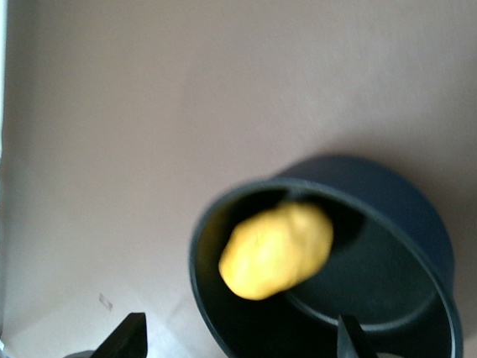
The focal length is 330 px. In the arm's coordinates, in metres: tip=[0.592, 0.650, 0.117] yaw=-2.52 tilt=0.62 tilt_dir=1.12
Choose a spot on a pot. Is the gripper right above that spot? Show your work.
Pot: at (399, 253)
Where the gripper would land: (300, 261)
Gap right in the image ≈ 0.053 m
Gap up in the image ≈ -0.006 m, ignoring height (the point only appears above the landing spot because of the viewpoint)
Image right, in the arm's axes = (cos(yaw), sin(yaw)) = (cos(-2.52), sin(-2.52)) = (-0.813, -0.582)
Image up, in the arm's axes = (-sin(yaw), cos(yaw)) = (0.582, -0.813)
Move = gap right × image right + gap up × image up = 0.053 × (-0.813, -0.582) + (-0.006) × (0.582, -0.813) = (-0.047, -0.026) m
Goal = tip + move = (0.592, 0.650) + (-0.047, -0.026) = (0.545, 0.624) m
Length of the move = √((-0.047)² + (-0.026)²) = 0.054 m
Lined up (within 0.02 m)? 0.054 ≥ 0.02, so no
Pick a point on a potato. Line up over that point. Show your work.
Potato: at (277, 249)
Where the gripper would land: (300, 261)
Gap right in the image ≈ -0.013 m
Gap up in the image ≈ 0.009 m
Image right, in the arm's axes = (cos(yaw), sin(yaw)) = (cos(-2.52), sin(-2.52)) = (-0.813, -0.582)
Image up, in the arm's axes = (-sin(yaw), cos(yaw)) = (0.582, -0.813)
Move = gap right × image right + gap up × image up = -0.013 × (-0.813, -0.582) + 0.009 × (0.582, -0.813) = (0.016, 0.000) m
Goal = tip + move = (0.592, 0.650) + (0.016, 0.000) = (0.608, 0.650) m
Length of the move = √(0.016² + 0.000²) = 0.016 m
Lined up already (within 0.02 m)? 0.016 < 0.02, so yes
